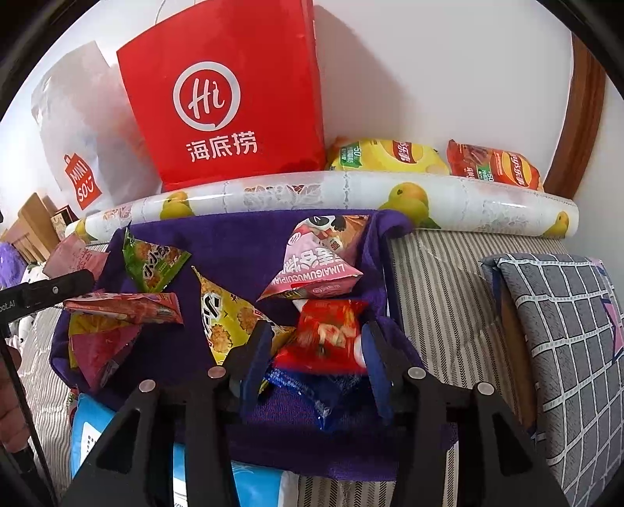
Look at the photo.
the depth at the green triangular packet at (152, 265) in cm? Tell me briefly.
Close to 20.0 centimeters.
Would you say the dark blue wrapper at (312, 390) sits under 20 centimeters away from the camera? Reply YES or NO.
YES
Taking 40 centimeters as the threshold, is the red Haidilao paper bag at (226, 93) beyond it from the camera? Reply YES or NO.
NO
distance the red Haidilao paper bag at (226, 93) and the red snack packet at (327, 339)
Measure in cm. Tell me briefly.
That's roughly 24.3 centimeters.
